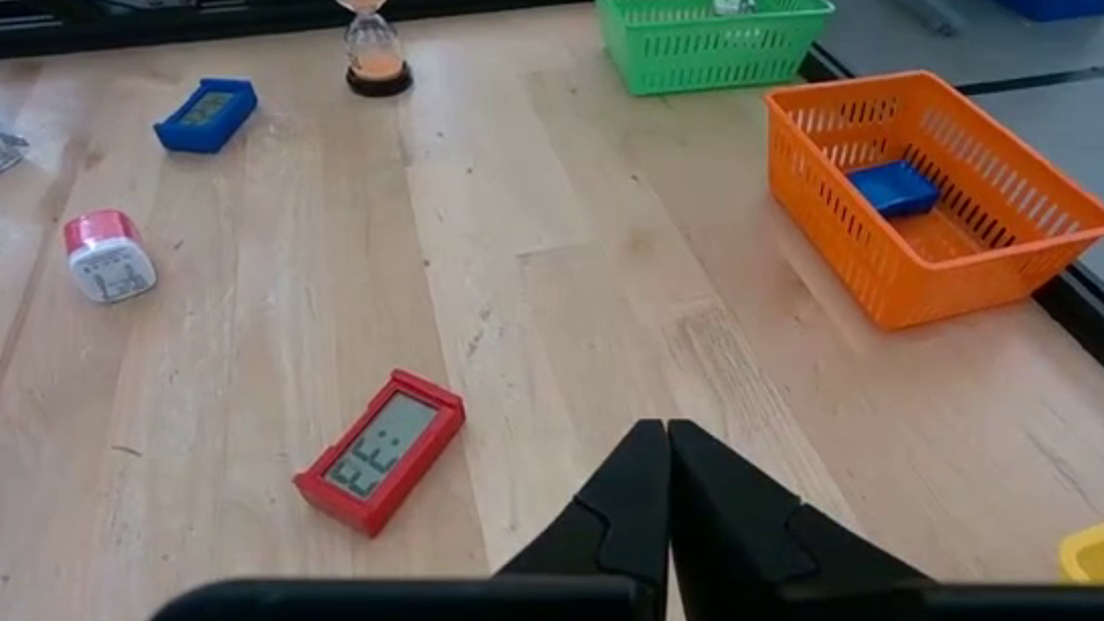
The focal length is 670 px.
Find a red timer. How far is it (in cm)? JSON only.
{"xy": [360, 480], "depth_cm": 24.9}
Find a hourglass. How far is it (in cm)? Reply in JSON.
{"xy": [379, 75], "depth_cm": 45.5}
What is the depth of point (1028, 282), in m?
0.32
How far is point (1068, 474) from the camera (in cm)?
27.4
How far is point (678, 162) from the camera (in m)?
0.41
